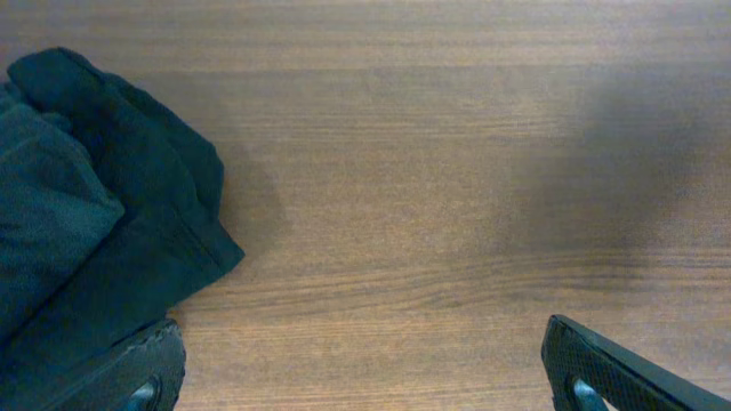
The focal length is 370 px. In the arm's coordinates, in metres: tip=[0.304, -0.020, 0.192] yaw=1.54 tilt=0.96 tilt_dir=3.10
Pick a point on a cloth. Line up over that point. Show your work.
Cloth: pixel (168, 251)
Where the gripper would land: (359, 384)
Offset right in the image: about -0.135 m
Offset up in the image: about 0.079 m
Image right, in the arm's axes = (cos(yaw), sin(yaw)) = (cos(1.54), sin(1.54)) = (0.031, 1.000)
Image up, in the arm's axes = (-sin(yaw), cos(yaw)) = (-1.000, 0.031)
Move = offset right * image right + offset up * image up = -0.135 * (0.031, 1.000) + 0.079 * (-1.000, 0.031) = (-0.083, -0.133) m
Goal = tip + move = (0.304, -0.020) + (-0.083, -0.133) = (0.221, -0.153) m
Distance to move = sqrt((-0.083)^2 + (-0.133)^2) = 0.157 m
Already lined up (within 0.02 m)? 0.157 >= 0.02, so no
